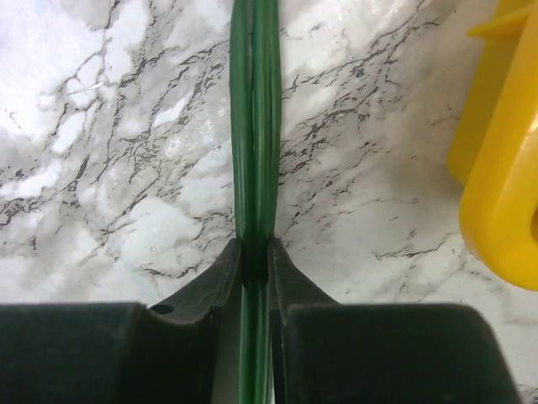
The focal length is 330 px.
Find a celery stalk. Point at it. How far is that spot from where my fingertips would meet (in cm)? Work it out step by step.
Where the fingertips would meet: pixel (257, 247), depth ≈ 14.9 cm
Celery stalk: pixel (255, 101), depth ≈ 12.8 cm
Ahead = object depth − fingertip depth = 12.8 − 14.9 = -2.1 cm
Right of the fingertips ≈ 0.0 cm
Down from the fingertips ≈ -5.9 cm
Straight-line distance = √(ahead² + right² + down²) = √((-2.1)² + 0.0² + (-5.9)²) = 6.3 cm
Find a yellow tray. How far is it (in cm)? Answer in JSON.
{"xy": [504, 168], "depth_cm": 7.3}
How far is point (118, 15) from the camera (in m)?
0.128
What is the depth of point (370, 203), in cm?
14.1
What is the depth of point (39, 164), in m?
0.152
